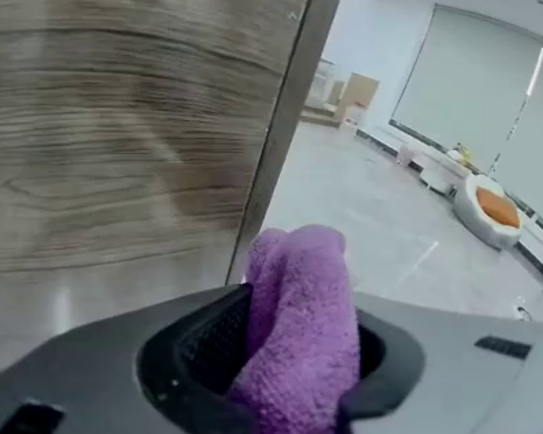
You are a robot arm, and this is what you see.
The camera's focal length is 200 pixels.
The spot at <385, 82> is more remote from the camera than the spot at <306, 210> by 166 centimeters.
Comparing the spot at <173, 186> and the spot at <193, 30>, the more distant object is the spot at <173, 186>.
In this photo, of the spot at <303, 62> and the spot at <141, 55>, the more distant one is the spot at <303, 62>.
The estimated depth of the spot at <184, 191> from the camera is 11 centimeters.
